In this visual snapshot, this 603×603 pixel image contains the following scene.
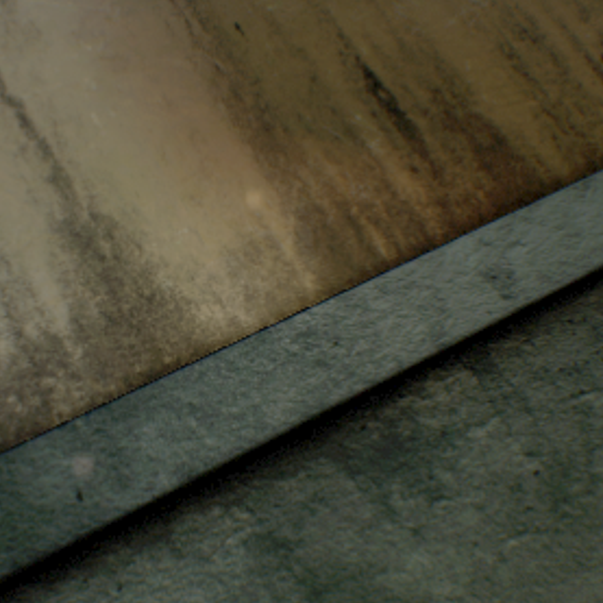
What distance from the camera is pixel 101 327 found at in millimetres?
1318

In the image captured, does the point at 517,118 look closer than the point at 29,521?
No

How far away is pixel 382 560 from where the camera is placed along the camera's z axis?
4.11ft

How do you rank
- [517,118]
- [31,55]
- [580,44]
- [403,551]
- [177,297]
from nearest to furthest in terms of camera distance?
[403,551]
[177,297]
[31,55]
[517,118]
[580,44]

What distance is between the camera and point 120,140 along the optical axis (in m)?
1.50

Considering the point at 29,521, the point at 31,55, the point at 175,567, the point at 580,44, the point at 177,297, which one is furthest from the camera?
the point at 580,44

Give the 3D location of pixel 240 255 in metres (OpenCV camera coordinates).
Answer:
(-0.14, -0.10, 1.46)

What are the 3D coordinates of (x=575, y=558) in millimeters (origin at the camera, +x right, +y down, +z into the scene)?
(476, 462, 1348)

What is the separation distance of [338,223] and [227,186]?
254 mm

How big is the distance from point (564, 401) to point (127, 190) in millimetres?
978

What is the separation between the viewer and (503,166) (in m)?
1.73

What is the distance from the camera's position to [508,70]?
6.08 feet

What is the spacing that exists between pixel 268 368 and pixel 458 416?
1.29 ft

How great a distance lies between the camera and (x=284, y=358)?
4.17 ft

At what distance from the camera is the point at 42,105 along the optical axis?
4.86ft

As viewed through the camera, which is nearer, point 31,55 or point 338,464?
point 338,464

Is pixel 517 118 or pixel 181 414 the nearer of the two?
pixel 181 414

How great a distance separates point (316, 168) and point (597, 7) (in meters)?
0.97

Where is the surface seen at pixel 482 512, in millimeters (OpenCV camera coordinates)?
(315, 385, 1336)

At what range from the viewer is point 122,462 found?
1.12 meters

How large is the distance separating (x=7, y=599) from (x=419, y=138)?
1.30 m

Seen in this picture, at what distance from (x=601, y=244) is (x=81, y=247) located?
1.06m

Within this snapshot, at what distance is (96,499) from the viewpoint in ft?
3.57
